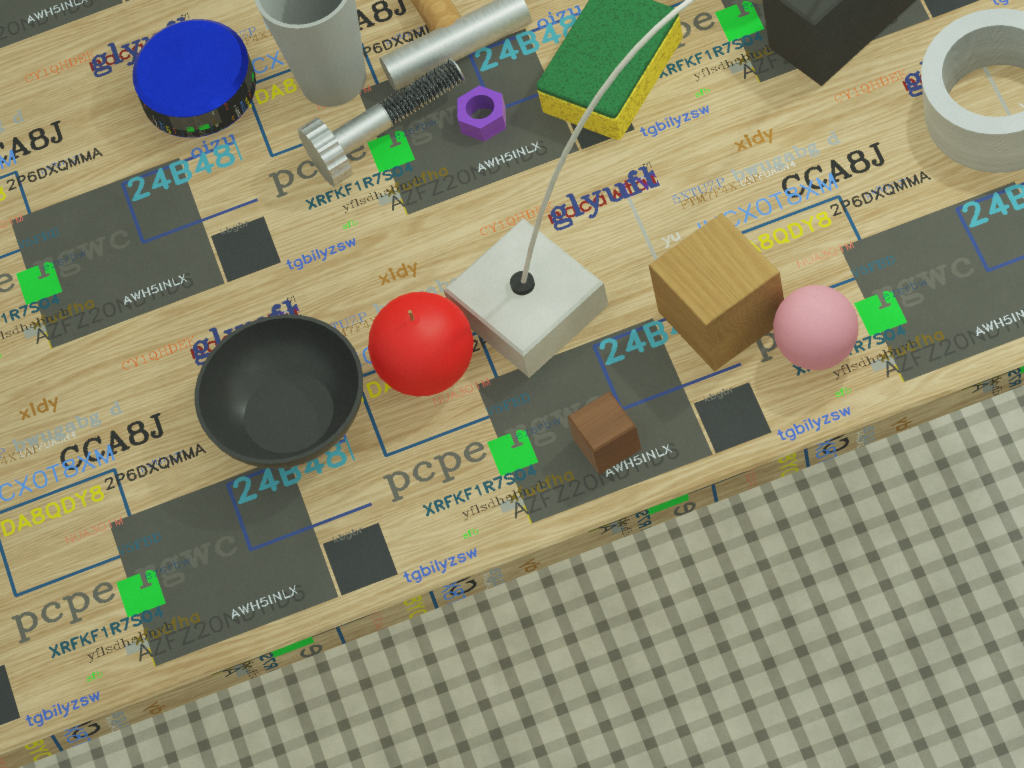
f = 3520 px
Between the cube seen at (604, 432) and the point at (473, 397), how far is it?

0.11 m

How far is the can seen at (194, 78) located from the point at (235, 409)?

0.26 m

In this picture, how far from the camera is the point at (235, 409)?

2.40 m

